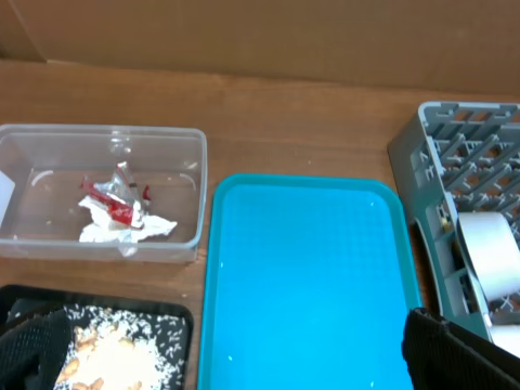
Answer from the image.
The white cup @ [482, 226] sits 43.5 cm from the camera.
